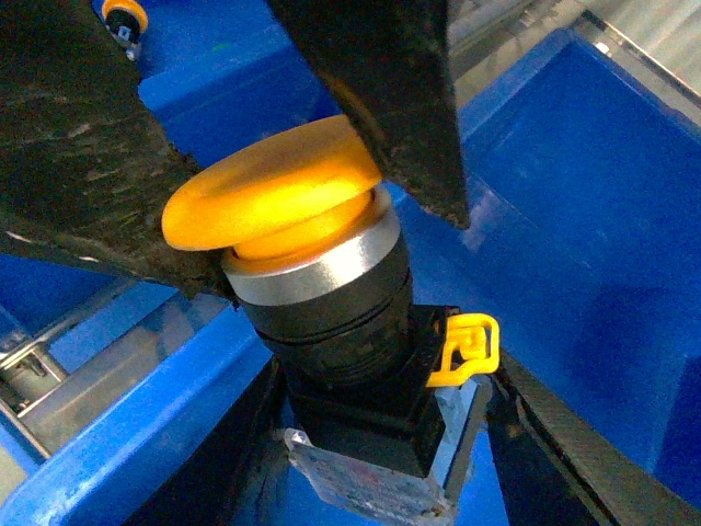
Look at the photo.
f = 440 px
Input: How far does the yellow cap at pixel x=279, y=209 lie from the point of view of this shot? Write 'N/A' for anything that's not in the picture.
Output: About 56 mm.
